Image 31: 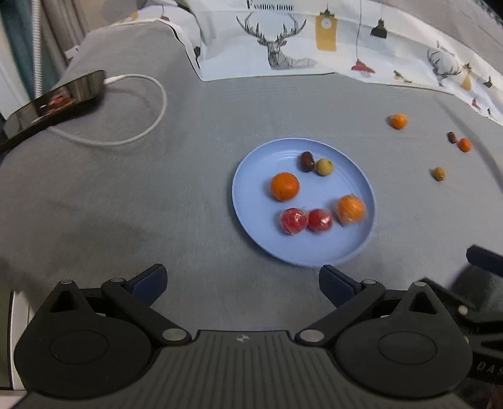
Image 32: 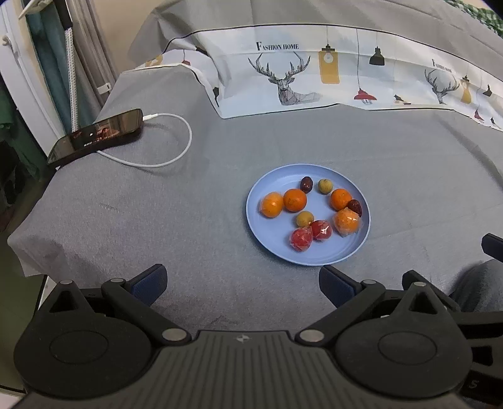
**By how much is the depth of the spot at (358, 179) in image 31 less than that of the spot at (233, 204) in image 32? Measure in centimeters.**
6.3 centimetres

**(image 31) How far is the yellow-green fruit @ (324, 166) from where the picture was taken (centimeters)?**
32.3 centimetres

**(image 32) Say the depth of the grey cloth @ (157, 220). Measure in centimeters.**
26.1 centimetres

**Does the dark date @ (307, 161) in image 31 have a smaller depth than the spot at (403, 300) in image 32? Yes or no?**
no

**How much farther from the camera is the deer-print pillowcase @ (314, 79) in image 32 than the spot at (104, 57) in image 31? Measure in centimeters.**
37.7 centimetres

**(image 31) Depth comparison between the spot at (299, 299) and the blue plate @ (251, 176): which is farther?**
the blue plate @ (251, 176)

